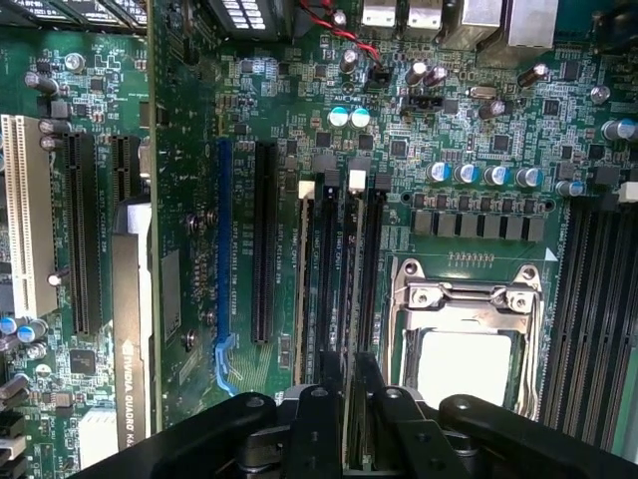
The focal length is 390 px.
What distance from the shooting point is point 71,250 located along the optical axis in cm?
17.1

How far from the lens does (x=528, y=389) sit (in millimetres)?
189

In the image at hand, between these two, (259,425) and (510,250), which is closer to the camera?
(259,425)

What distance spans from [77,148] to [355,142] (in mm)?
118

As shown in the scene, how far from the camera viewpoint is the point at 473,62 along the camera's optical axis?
0.168 m

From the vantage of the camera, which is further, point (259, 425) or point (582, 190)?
point (582, 190)

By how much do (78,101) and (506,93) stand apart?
0.187 meters

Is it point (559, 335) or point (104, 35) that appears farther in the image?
point (559, 335)

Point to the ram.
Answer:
[345, 424]

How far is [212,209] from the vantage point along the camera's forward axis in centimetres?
15.7

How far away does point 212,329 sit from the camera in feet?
0.551

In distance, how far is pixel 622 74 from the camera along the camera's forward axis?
17.1 centimetres

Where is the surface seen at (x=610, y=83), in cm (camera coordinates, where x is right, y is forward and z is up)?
(12.9, 17.1, 7.1)

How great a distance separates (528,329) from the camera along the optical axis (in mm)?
183

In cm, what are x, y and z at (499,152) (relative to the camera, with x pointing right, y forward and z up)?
(8.1, 17.4, 4.1)

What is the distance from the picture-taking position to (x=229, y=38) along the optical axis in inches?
6.46

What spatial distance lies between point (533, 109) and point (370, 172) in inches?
3.05

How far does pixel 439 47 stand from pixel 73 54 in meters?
0.156
